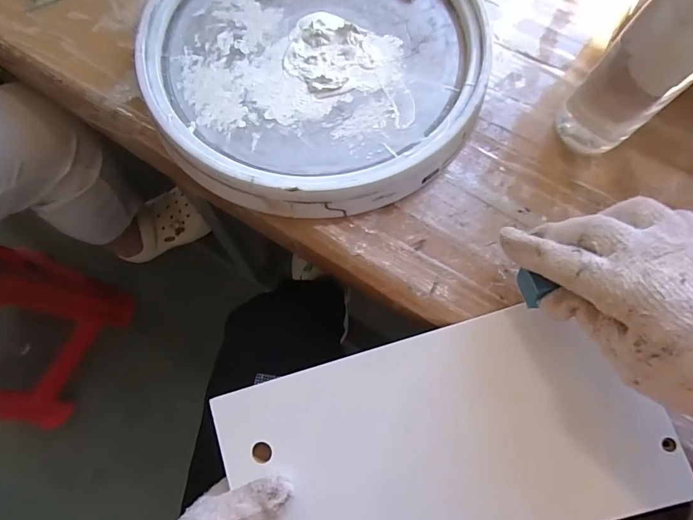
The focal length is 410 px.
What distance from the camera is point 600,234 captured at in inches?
9.13

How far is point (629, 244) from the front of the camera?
0.222 meters

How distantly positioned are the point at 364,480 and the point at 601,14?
0.453 metres

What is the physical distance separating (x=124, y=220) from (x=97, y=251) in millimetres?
364

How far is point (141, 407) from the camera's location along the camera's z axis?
3.500ft

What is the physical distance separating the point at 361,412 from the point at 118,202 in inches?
19.54

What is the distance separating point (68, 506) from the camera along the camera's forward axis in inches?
36.59

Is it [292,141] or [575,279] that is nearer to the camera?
[575,279]

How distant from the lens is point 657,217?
9.02 inches

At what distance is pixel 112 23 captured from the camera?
1.260ft

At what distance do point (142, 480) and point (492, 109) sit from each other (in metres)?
1.213

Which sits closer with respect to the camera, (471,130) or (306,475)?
(306,475)

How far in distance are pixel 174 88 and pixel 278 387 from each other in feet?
0.856

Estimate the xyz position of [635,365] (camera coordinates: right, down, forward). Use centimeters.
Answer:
(14.2, 5.2, 21.3)

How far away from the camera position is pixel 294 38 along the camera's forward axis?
35.6 centimetres

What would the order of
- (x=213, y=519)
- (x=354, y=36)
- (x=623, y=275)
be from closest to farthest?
(x=623, y=275)
(x=213, y=519)
(x=354, y=36)

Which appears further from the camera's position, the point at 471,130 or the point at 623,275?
the point at 471,130

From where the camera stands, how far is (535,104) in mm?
369

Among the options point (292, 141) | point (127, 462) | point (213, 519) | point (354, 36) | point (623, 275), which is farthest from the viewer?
point (127, 462)

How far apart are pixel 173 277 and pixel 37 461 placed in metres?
0.525

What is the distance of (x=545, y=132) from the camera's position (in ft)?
1.183

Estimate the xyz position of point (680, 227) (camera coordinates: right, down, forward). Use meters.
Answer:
(0.171, -0.017, 0.224)

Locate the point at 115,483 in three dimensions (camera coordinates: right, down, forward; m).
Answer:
(-0.601, 0.579, 1.016)
